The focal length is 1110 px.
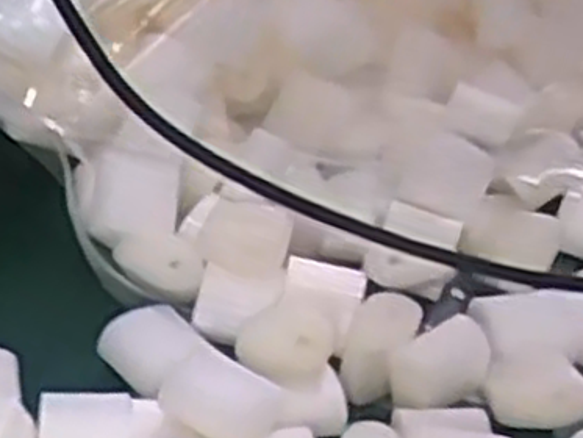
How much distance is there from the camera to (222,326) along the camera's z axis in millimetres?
457

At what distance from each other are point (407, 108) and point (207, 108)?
0.102m

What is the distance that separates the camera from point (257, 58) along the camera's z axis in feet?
1.754

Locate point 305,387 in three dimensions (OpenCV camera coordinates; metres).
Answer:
(0.005, 0.064, 0.420)

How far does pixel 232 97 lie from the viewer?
539mm

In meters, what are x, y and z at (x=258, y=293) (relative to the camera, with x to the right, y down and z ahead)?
(-0.014, 0.031, 0.462)

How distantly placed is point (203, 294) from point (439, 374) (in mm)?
100

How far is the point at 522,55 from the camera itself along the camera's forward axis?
1.932 feet

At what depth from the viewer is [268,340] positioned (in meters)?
0.432

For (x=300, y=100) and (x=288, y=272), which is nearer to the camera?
(x=288, y=272)

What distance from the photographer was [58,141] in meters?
0.469

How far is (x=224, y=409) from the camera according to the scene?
0.398 meters

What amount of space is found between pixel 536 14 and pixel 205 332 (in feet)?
0.873

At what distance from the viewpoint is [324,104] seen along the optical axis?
544 mm

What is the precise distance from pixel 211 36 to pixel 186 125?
0.168 feet

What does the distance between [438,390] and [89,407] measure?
0.140 meters

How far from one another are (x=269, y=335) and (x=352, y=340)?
0.119 ft

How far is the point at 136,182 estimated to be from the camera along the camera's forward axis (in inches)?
18.26

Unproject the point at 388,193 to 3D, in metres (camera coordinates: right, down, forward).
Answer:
(0.043, -0.011, 0.503)
